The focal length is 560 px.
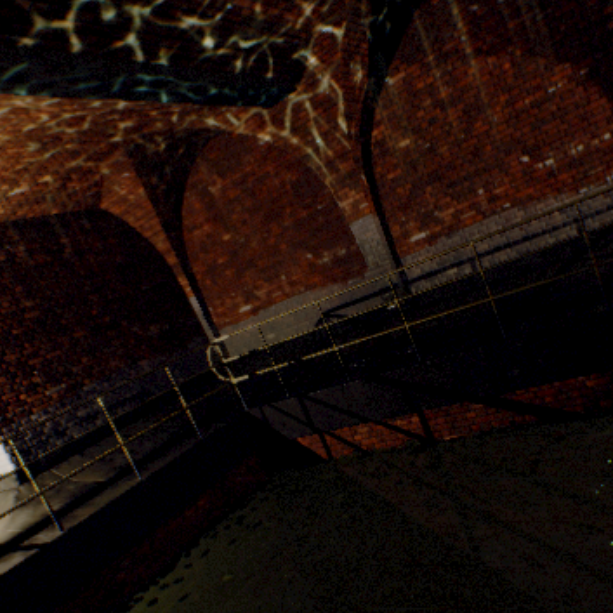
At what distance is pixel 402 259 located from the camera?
9843 mm

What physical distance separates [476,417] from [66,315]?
23.9 feet

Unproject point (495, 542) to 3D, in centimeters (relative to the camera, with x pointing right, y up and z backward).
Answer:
(284, -354, -772)

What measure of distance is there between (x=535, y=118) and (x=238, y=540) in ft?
25.7

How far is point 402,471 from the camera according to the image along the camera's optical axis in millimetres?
8281

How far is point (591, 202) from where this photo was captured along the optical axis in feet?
26.3

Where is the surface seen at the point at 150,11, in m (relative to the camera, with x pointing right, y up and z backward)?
(-1.46, 2.79, -5.92)

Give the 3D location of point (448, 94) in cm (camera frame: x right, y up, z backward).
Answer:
(221, 318, -876)

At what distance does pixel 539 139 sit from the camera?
323 inches

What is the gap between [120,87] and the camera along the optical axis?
6.53m

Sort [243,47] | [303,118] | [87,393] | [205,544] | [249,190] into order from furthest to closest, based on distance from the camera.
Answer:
[249,190]
[87,393]
[303,118]
[205,544]
[243,47]

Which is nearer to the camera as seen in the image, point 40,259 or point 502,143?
point 502,143

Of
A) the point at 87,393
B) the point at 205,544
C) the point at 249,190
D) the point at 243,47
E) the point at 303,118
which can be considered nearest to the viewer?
the point at 243,47

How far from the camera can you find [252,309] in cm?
1198

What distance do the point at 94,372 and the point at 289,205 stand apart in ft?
15.3

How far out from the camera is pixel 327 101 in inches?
355

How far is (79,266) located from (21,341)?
1.87 meters

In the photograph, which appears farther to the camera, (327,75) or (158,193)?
(158,193)

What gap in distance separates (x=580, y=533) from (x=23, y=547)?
721cm

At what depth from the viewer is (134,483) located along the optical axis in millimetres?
7725

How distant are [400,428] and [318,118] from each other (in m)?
5.05

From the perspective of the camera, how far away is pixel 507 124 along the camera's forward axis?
8.39 m

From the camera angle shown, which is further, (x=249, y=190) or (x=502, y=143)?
(x=249, y=190)
